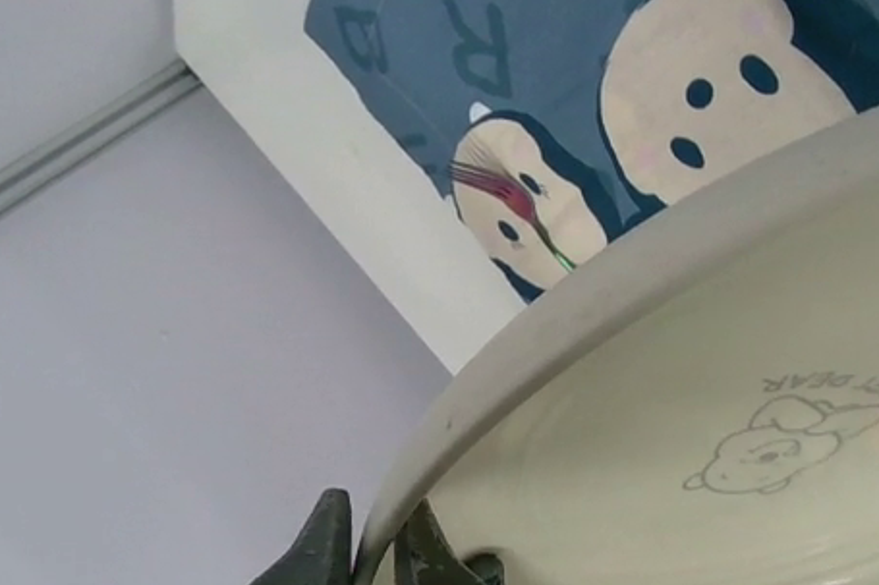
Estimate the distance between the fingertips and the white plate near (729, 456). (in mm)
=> 84mm
